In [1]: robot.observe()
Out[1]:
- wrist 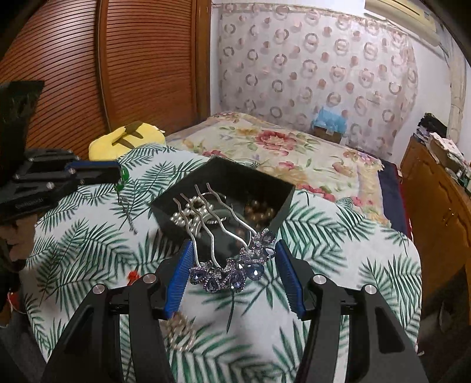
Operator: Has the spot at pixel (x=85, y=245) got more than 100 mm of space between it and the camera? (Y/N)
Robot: Y
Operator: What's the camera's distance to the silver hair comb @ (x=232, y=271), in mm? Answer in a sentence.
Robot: The silver hair comb @ (x=232, y=271) has a depth from the camera of 117 mm.
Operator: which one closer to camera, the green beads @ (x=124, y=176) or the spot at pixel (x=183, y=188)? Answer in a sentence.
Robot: Of the spot at pixel (x=183, y=188) and the green beads @ (x=124, y=176), the one nearer the lens is the green beads @ (x=124, y=176).
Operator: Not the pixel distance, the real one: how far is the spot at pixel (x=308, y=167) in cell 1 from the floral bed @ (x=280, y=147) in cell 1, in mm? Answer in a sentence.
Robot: The spot at pixel (x=308, y=167) in cell 1 and the floral bed @ (x=280, y=147) in cell 1 sit about 232 mm from each other.
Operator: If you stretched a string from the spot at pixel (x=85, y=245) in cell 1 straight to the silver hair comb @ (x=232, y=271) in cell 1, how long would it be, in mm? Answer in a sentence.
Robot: Going straight from the spot at pixel (x=85, y=245) in cell 1 to the silver hair comb @ (x=232, y=271) in cell 1 covers 243 mm.
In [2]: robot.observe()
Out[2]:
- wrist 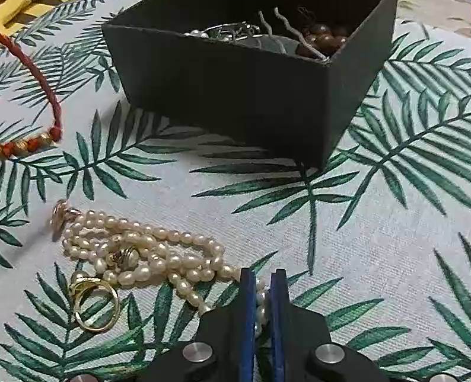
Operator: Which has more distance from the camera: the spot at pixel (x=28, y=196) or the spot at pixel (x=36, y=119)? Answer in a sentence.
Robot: Measured from the camera, the farther of the spot at pixel (x=36, y=119) and the spot at pixel (x=28, y=196) is the spot at pixel (x=36, y=119).
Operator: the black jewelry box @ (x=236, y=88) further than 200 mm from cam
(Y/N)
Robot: N
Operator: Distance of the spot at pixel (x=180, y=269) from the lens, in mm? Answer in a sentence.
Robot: The range from the camera to the spot at pixel (x=180, y=269) is 137 mm.
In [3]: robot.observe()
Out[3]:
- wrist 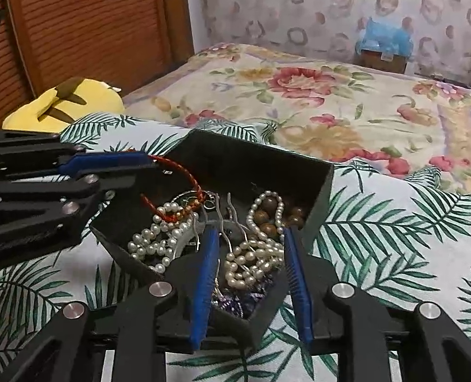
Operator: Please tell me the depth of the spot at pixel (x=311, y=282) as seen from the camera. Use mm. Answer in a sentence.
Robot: From the viewpoint of this photo, the spot at pixel (x=311, y=282) is 89 mm away.
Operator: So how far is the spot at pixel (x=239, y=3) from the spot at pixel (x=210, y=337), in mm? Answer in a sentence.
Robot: The actual distance between the spot at pixel (x=239, y=3) and the spot at pixel (x=210, y=337) is close to 2205 mm.
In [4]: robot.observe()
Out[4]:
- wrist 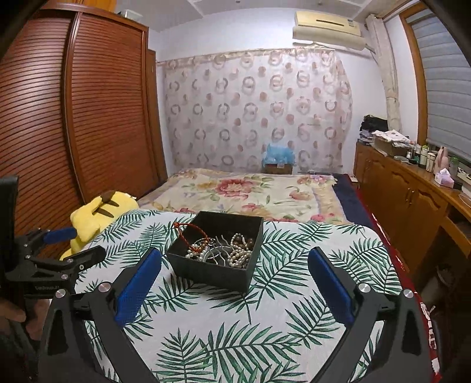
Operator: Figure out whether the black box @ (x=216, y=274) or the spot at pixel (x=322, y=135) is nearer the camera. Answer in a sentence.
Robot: Between the spot at pixel (x=322, y=135) and the black box @ (x=216, y=274), the one closer to the camera is the black box @ (x=216, y=274).
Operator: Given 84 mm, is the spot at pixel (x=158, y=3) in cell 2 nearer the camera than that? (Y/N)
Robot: N
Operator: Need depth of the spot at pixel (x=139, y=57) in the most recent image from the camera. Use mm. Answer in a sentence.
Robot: The spot at pixel (x=139, y=57) in the most recent image appears at a camera distance of 916 mm.
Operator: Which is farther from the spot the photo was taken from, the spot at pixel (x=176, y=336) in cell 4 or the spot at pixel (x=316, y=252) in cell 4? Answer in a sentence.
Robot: When the spot at pixel (x=176, y=336) in cell 4 and the spot at pixel (x=316, y=252) in cell 4 are compared by camera distance, the farther is the spot at pixel (x=176, y=336) in cell 4.
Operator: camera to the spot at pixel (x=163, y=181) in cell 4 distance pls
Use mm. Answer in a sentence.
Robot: The distance from the camera to the spot at pixel (x=163, y=181) in cell 4 is 1480 mm.
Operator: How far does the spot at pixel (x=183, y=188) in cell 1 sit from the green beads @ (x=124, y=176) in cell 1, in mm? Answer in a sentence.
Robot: The distance from the green beads @ (x=124, y=176) in cell 1 to the spot at pixel (x=183, y=188) in cell 1 is 95 mm.
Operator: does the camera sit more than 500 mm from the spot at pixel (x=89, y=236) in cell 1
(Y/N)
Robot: N
